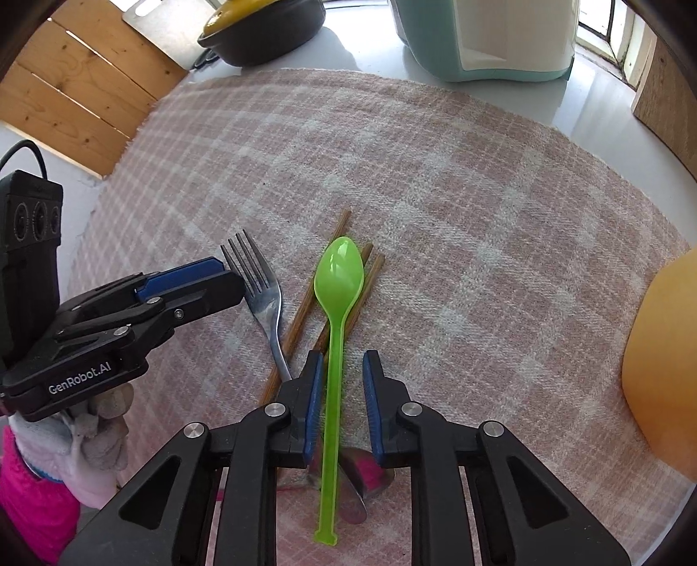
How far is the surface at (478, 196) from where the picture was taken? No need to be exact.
5 in
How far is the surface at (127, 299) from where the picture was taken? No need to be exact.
5 in
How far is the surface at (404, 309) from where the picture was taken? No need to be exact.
5 in
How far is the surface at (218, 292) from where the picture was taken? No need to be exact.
5 in
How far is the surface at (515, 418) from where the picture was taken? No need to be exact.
4 in
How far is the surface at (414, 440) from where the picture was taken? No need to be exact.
3 in
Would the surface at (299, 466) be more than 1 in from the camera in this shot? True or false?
true
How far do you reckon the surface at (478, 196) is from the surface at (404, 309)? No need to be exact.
3 in
